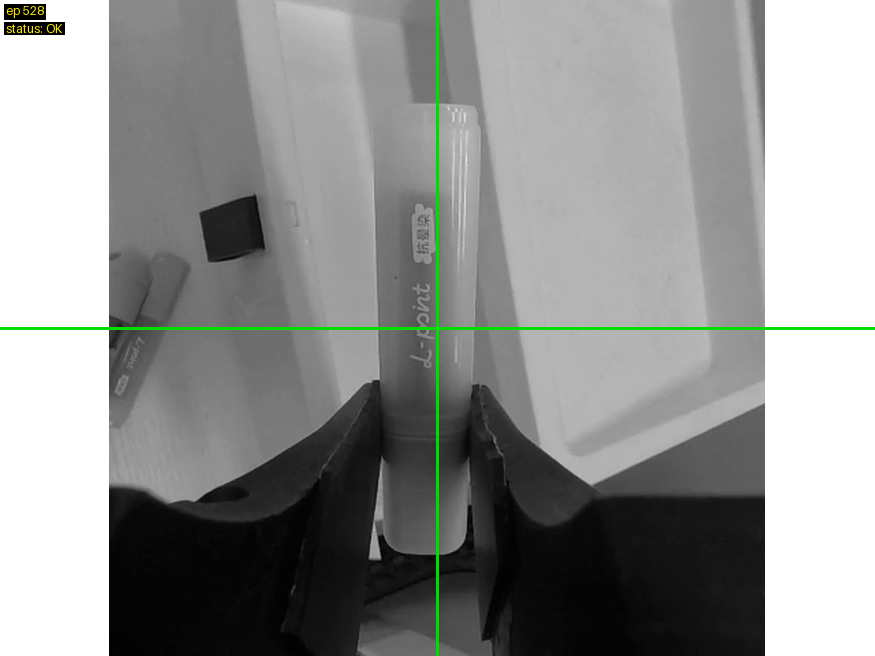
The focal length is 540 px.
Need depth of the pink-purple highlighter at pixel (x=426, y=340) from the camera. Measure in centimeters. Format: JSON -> {"answer_cm": 12.9}
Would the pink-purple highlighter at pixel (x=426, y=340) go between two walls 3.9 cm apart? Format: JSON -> {"answer": true}
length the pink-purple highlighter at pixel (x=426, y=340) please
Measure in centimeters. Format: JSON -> {"answer_cm": 11.6}
